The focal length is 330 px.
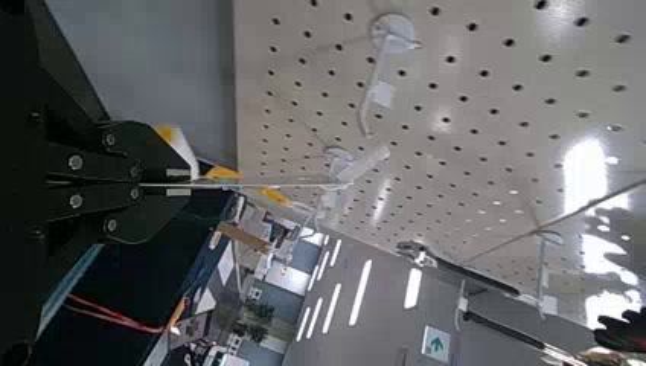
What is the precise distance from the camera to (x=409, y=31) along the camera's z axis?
0.815 ft

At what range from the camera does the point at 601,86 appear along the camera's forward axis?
239mm

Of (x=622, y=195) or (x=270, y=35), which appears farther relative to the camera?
(x=622, y=195)

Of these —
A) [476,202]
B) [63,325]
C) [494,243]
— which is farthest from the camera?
[63,325]

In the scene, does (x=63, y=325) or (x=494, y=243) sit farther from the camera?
(x=63, y=325)

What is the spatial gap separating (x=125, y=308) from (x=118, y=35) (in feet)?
4.457

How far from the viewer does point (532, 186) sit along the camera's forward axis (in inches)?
13.61

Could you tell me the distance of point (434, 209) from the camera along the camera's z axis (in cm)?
44.1

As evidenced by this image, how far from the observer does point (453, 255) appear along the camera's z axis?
54.1 cm

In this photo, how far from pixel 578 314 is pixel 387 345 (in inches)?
115.75

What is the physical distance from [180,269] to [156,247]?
0.163m

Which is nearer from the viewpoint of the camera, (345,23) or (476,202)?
(345,23)

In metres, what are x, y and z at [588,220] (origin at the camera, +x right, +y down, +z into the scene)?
(0.292, 0.037, 0.363)

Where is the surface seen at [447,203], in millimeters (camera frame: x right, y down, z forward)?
(155, 21, 421)

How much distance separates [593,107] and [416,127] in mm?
139

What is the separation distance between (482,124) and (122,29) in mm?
410

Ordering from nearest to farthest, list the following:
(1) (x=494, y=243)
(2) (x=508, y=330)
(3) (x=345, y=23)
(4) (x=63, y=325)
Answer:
(3) (x=345, y=23)
(1) (x=494, y=243)
(2) (x=508, y=330)
(4) (x=63, y=325)

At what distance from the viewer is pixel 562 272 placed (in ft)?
1.554

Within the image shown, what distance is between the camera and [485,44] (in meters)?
0.240

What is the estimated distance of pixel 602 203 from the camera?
0.334 meters

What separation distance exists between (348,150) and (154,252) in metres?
1.440

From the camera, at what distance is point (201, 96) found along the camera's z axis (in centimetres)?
44.1

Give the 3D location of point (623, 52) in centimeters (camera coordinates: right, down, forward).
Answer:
(19.6, -8.9, 21.6)
